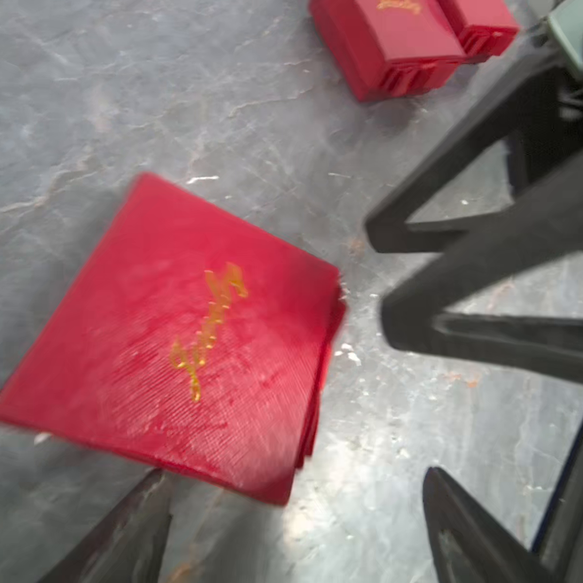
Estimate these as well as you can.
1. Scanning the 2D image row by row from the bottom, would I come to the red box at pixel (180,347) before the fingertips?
no
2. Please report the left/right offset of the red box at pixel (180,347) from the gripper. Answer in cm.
3.6 cm to the left
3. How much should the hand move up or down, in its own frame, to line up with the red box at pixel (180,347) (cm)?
2.8 cm up
